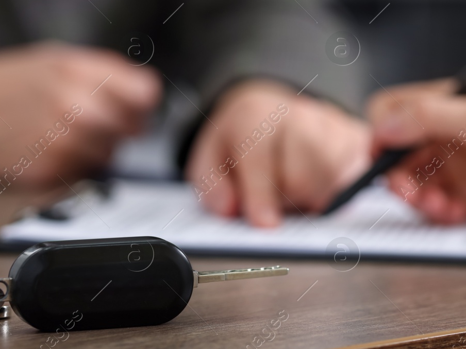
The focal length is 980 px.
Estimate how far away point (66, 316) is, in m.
0.30
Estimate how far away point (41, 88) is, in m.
0.67
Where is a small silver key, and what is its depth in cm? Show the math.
Location: (237, 274)
Opposite edges: (194, 278), (287, 269)
Span in pixels = sqrt((287 - 194)^2 + (278 - 269)^2) = 93 px
True span: about 3.2 cm
Distance from the camera = focal length * true span / span in pixels = 980 * 3.2 / 93 = 33.7 cm
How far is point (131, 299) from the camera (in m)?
0.31
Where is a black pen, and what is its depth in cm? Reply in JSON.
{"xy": [465, 87], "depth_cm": 49.5}
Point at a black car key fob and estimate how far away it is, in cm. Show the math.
Location: (107, 283)
Opposite edges: (11, 288), (286, 273)
Span in pixels = sqrt((286 - 11)^2 + (288 - 273)^2) = 275 px
True span: about 8.6 cm
Distance from the camera = focal length * true span / span in pixels = 980 * 8.6 / 275 = 30.6 cm
